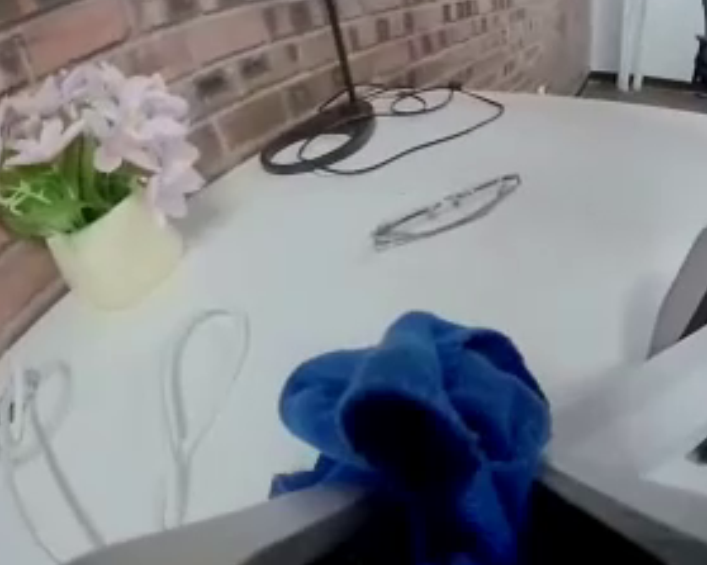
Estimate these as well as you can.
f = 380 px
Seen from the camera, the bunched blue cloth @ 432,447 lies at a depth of 0.09 m.
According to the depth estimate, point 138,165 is 0.30 m from the camera.
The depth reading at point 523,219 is 0.29 m.
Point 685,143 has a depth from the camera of 0.32 m.
